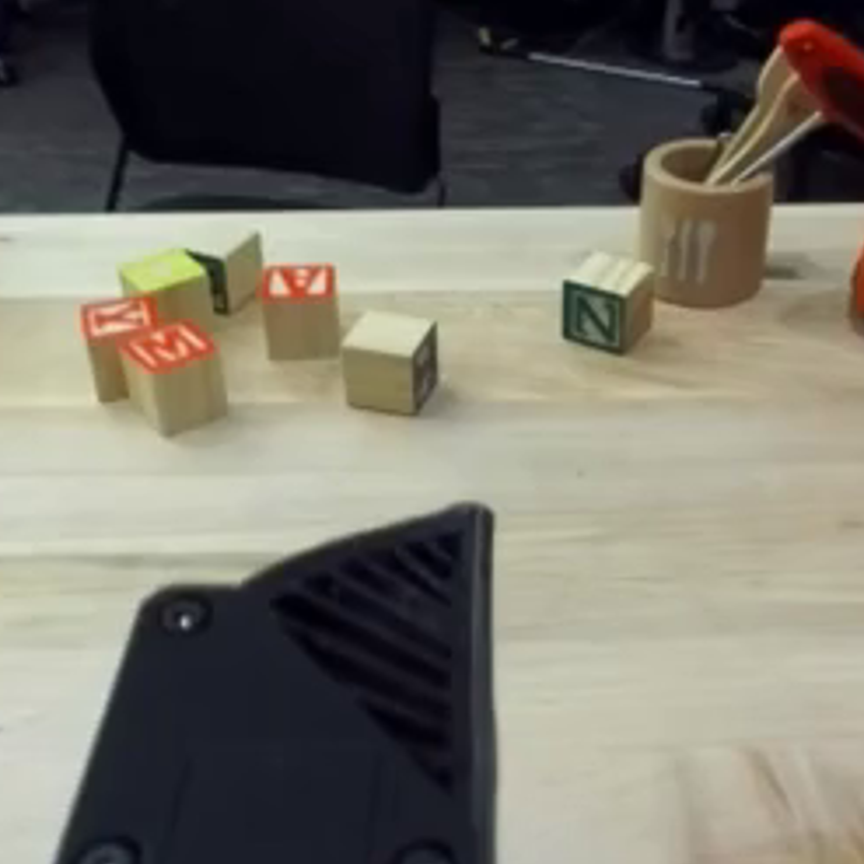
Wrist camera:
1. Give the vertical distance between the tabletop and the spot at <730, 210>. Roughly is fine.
5 cm
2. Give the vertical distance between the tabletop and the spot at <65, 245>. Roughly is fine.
0 cm
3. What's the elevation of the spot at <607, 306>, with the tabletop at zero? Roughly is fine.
2 cm
